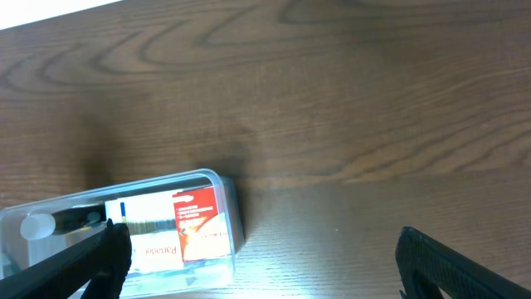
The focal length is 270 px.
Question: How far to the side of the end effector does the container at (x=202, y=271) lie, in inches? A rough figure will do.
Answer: left by 3

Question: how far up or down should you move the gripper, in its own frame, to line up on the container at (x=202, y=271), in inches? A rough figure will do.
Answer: down by 9

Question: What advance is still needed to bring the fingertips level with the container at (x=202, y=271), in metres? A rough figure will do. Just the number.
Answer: 0.18

